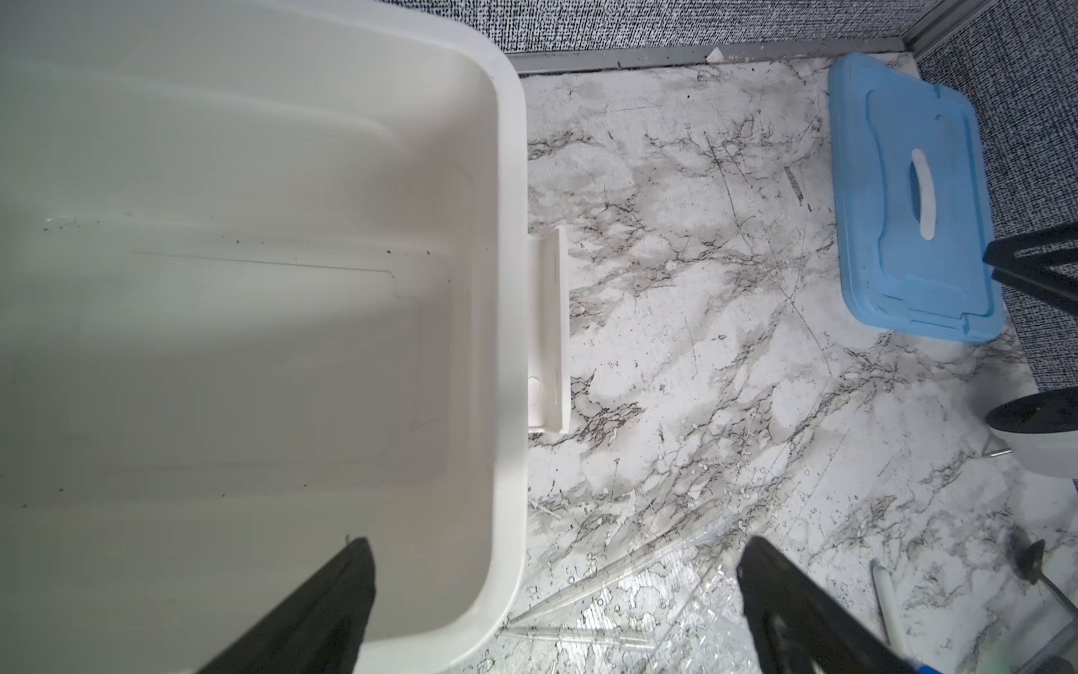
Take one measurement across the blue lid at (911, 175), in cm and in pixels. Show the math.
Real span ≈ 32.6 cm
Endpoints: (902, 73), (926, 335)
Span in pixels = sqrt((926 - 902)^2 + (335 - 73)^2) = 263 px
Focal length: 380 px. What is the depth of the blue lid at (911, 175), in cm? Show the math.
Distance from the camera = focal length * real span / span in pixels = 380 * 32.6 / 263 = 47.1 cm
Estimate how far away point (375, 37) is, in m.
0.155
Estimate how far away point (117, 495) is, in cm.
24.1
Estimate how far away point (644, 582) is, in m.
0.322
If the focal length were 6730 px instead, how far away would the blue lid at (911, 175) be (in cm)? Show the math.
Distance from the camera = focal length * real span / span in pixels = 6730 * 32.6 / 263 = 834.2 cm
